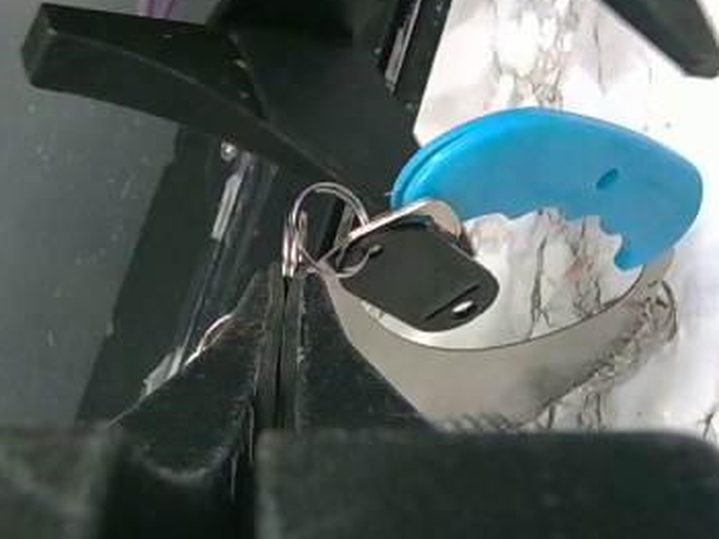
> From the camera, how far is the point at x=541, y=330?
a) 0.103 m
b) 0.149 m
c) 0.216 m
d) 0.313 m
d) 0.313 m
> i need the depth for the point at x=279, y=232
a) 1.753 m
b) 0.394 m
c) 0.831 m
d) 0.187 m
b) 0.394 m
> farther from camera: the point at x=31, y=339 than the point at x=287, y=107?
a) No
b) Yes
b) Yes
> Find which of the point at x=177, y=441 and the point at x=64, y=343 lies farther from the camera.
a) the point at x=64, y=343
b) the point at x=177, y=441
a) the point at x=64, y=343
